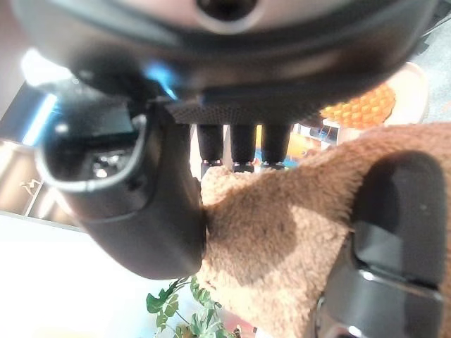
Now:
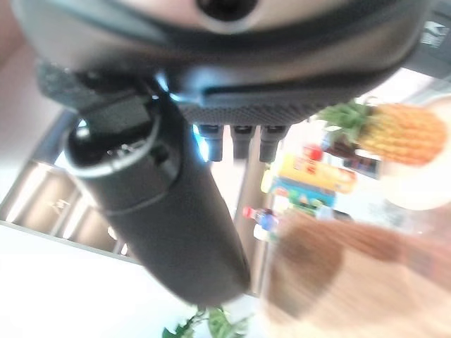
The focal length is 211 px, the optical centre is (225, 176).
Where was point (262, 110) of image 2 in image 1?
on the gripper
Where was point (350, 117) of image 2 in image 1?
hidden
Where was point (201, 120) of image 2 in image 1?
on the gripper
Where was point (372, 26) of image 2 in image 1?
on the gripper
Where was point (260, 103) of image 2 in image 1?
on the gripper
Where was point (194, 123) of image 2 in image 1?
on the gripper
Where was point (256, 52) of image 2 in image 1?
on the gripper
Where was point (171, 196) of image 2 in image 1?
on the gripper
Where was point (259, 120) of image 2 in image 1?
on the gripper
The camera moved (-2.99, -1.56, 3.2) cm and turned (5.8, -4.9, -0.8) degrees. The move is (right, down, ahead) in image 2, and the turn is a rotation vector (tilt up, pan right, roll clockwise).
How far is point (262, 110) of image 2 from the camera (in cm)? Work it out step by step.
Match in image 1: it moves with the camera, so can't triangulate
Estimated depth: about 6.9 cm
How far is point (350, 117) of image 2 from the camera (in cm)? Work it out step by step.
Match in image 1: hidden, so can't triangulate
Estimated depth: about 38.7 cm
